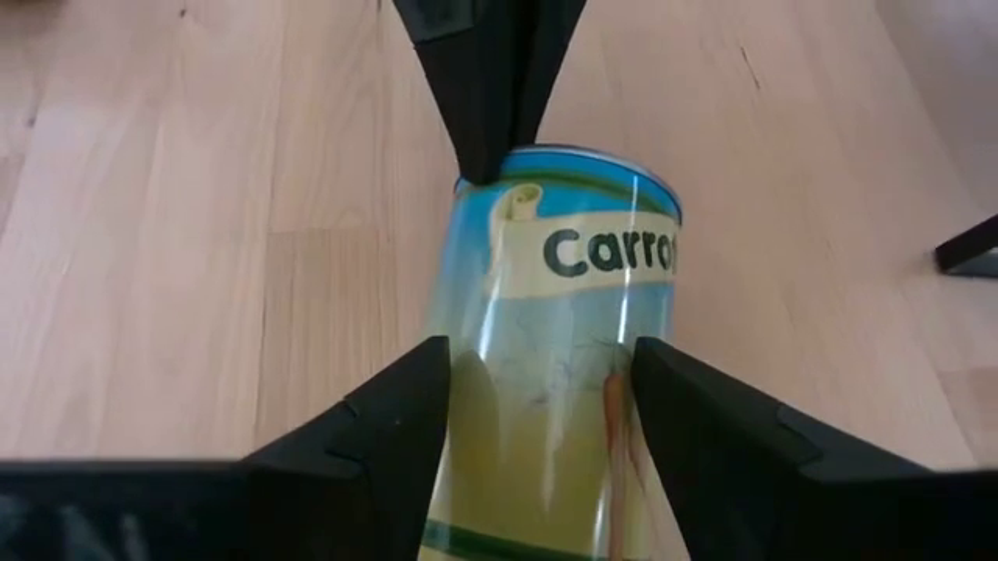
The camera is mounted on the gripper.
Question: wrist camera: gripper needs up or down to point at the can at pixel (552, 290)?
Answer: Up.

